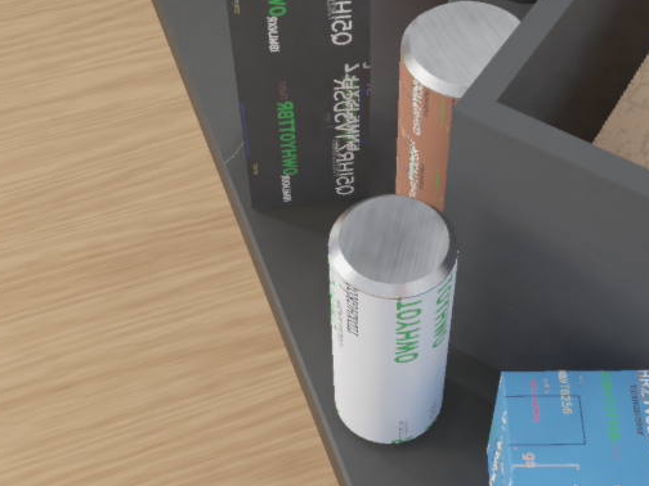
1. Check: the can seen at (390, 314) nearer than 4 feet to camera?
Yes.
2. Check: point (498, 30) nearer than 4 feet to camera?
Yes.
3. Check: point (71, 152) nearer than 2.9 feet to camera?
No.
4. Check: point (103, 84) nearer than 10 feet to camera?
Yes.
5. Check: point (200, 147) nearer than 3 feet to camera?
No.
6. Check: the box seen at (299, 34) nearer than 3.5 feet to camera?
Yes.
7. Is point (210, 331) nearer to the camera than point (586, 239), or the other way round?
Point (586, 239).
